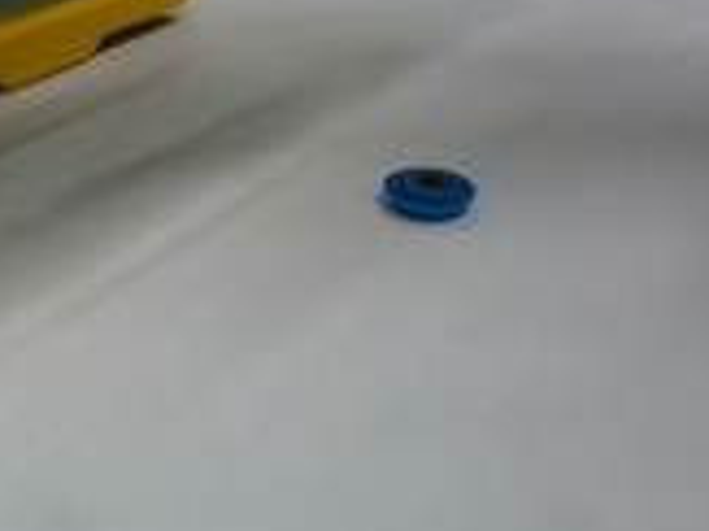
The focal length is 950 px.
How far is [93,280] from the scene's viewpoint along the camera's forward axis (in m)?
0.265

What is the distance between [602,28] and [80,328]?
12.74 inches

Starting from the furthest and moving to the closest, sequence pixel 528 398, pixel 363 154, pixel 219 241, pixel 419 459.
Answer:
pixel 363 154, pixel 219 241, pixel 528 398, pixel 419 459

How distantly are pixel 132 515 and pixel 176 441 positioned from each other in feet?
0.076

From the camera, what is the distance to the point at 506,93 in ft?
1.307

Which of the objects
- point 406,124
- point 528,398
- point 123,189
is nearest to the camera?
point 528,398

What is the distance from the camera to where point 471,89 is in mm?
400

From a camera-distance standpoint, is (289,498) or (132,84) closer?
(289,498)

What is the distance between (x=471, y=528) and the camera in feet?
0.655

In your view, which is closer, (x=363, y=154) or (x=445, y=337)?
(x=445, y=337)

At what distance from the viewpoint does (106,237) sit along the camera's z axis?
286mm

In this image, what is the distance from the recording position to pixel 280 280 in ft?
0.892

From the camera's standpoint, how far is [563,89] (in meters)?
0.403

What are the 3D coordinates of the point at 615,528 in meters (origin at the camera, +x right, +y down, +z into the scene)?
(0.051, 0.052, 0.204)

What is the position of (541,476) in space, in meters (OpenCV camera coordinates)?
(0.038, 0.045, 0.214)

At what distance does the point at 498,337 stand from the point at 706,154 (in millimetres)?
146

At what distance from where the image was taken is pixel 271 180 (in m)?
0.324

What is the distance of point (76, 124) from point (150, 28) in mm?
119

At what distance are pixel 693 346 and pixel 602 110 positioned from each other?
0.151 meters

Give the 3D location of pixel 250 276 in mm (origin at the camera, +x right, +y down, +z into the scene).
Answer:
(-31, 3, 272)

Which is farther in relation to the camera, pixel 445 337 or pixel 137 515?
pixel 445 337

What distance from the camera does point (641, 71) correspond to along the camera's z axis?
1.396 feet

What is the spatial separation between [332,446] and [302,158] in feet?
0.476
